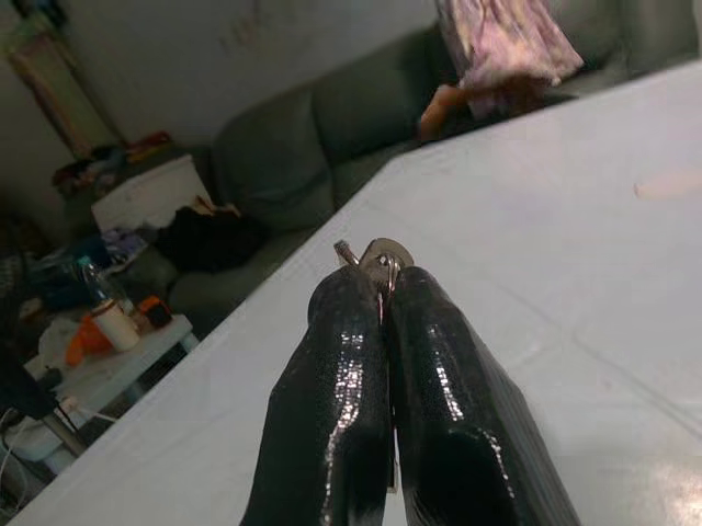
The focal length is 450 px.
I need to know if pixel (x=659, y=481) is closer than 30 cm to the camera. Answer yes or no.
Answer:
Yes
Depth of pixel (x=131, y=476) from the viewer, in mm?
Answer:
279 mm
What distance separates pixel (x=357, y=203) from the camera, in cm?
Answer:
65.4 cm
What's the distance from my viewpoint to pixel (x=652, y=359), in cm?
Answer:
20.4 cm
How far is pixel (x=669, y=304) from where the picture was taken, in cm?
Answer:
23.0 cm
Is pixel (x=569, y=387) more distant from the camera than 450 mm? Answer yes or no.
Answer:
No
